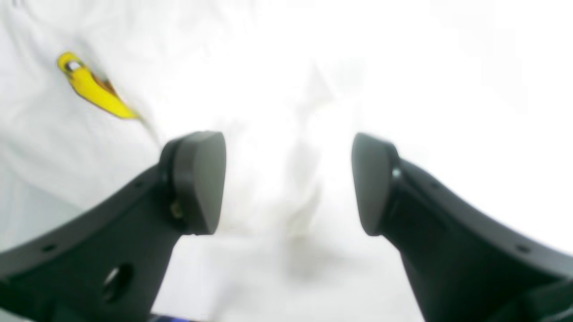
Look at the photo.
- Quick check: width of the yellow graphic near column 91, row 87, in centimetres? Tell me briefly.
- Somewhere near 2 cm.
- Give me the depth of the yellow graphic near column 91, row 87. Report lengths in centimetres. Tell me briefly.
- The depth is 19 cm.
